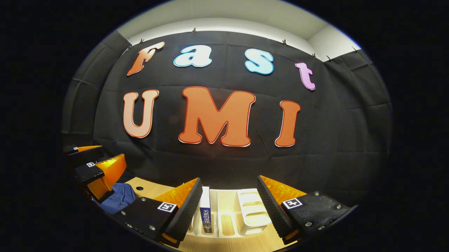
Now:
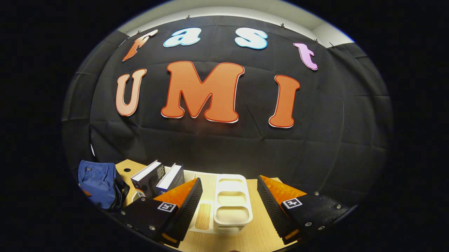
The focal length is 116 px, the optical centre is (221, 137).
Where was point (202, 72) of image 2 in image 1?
[218, 100]
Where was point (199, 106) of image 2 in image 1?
[216, 133]
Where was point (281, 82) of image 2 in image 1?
[285, 107]
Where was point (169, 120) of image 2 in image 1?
[186, 145]
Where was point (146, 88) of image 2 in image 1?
[159, 111]
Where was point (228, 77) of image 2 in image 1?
[241, 105]
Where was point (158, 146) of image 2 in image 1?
[173, 168]
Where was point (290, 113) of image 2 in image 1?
[292, 134]
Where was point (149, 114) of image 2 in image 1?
[165, 138]
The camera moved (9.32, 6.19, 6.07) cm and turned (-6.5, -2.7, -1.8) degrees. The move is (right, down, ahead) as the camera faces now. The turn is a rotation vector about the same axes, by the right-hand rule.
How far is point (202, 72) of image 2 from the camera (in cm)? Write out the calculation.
Same point in image 1: (218, 100)
Lens distortion: too large to triangulate
Depth: about 41.0 cm
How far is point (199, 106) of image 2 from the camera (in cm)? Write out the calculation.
Same point in image 1: (216, 133)
Lens distortion: too large to triangulate
Depth: about 45.1 cm
